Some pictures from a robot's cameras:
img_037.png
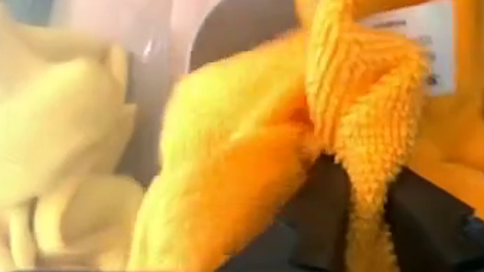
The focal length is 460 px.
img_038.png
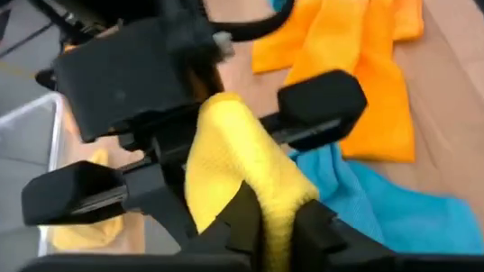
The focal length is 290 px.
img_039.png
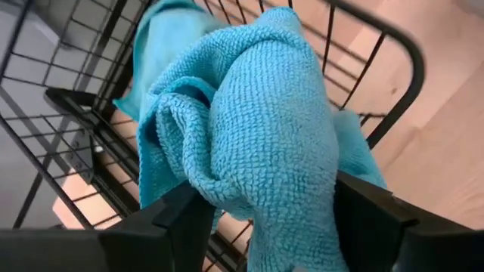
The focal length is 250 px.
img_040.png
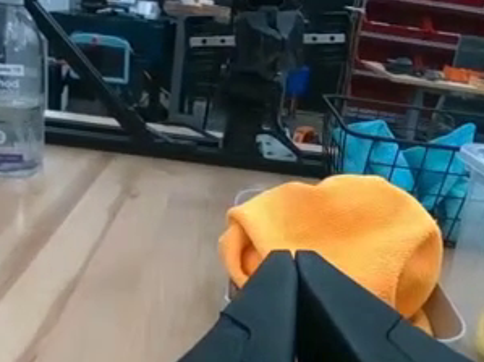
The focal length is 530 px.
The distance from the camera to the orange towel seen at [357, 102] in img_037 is 9 centimeters.
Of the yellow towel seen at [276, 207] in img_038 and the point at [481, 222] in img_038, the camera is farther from the point at [481, 222] in img_038.
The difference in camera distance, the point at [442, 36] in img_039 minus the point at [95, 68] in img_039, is -11 centimeters.
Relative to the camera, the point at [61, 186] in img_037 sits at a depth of 25 centimeters.
